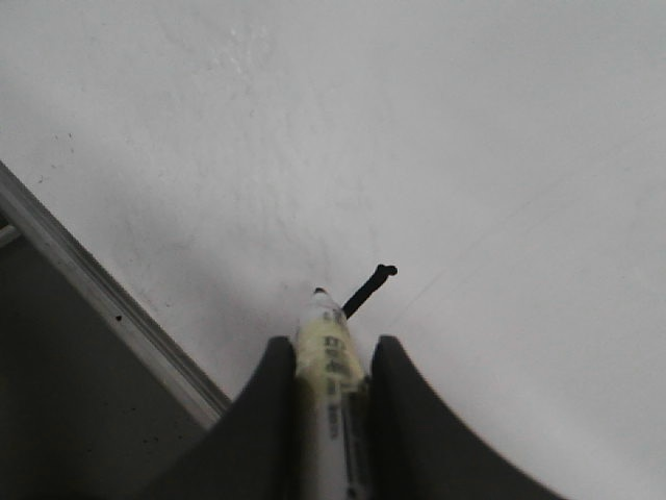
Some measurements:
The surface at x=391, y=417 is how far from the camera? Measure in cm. Roughly 8.1 cm.
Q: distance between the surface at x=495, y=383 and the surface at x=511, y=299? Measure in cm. I'd say 3.1 cm.
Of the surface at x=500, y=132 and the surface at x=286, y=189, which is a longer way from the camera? That would be the surface at x=286, y=189.
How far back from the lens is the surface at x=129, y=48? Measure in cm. 23.1 cm from the camera.
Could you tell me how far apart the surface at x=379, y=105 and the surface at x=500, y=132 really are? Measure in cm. Looks like 4.4 cm.
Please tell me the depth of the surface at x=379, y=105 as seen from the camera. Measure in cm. Maybe 18.8 cm.
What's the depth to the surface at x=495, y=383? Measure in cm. Depth: 18.0 cm.
